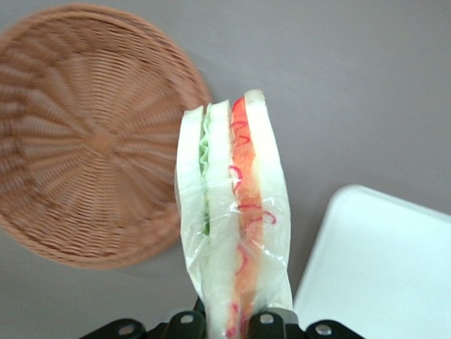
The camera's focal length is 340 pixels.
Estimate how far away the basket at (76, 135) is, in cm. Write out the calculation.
True size: about 29.0 cm
Edge pixels: (52, 259), (111, 9)
Size in pixels = sqrt((111 - 52)^2 + (259 - 9)^2) = 257 px
Distance = focal length * true size / size in pixels = 340 * 29.0 / 257 = 38.4 cm
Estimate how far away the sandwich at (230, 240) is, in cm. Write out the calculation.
True size: about 4.6 cm
Edge pixels: (182, 246), (290, 234)
Size in pixels = sqrt((290 - 182)^2 + (246 - 234)^2) = 109 px
Distance = focal length * true size / size in pixels = 340 * 4.6 / 109 = 14.3 cm
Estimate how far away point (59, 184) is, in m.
0.427
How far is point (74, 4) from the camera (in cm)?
35.7
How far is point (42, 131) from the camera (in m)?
0.420
